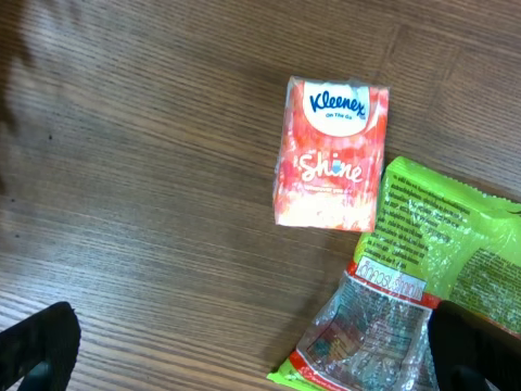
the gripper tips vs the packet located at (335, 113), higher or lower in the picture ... lower
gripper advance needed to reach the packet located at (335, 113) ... 0.100 metres
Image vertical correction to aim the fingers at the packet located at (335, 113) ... up
